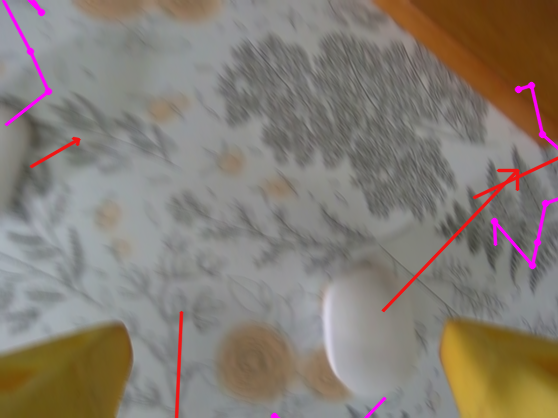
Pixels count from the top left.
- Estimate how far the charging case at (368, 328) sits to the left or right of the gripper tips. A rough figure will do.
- right by 39 millimeters
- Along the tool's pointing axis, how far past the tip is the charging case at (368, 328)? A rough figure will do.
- 47 millimeters
